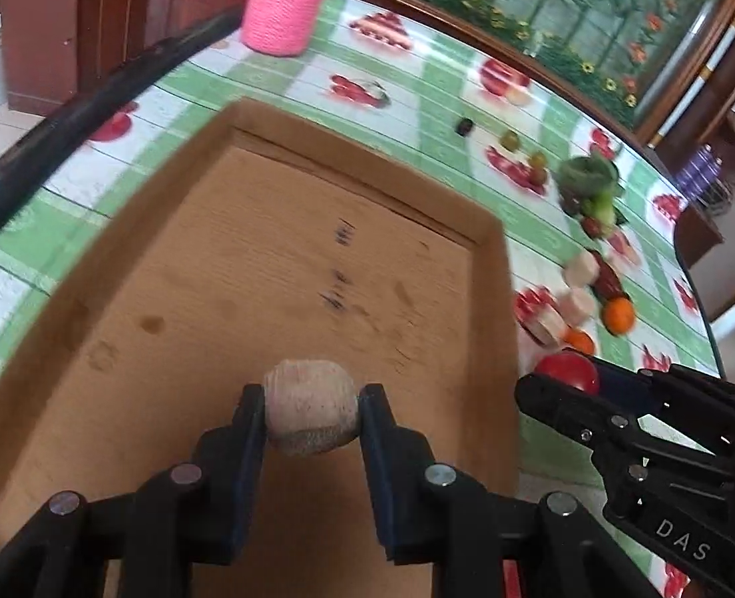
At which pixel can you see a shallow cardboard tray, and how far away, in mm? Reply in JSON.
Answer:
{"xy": [197, 259], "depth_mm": 199}

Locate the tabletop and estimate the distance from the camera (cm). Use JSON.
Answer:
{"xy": [423, 65], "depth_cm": 49.3}

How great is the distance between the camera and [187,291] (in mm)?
186

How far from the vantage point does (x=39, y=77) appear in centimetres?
94.8

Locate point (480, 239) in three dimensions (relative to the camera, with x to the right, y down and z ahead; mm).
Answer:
(82, -42, 285)

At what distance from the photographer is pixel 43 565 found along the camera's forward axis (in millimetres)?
45

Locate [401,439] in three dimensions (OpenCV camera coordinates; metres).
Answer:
(0.009, 0.034, 0.095)

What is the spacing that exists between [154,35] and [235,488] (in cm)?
150.2

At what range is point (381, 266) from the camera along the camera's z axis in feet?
0.819

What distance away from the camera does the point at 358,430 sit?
111mm

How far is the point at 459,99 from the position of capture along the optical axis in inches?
19.51

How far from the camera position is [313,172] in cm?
27.3

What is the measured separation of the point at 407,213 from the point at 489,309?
9.3 centimetres

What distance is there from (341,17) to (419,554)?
1.947ft

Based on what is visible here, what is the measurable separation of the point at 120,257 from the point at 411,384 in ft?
0.529

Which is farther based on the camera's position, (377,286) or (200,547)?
(377,286)

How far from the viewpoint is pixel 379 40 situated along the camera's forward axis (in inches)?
19.06

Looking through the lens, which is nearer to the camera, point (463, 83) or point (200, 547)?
point (200, 547)

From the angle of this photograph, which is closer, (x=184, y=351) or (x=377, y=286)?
(x=184, y=351)
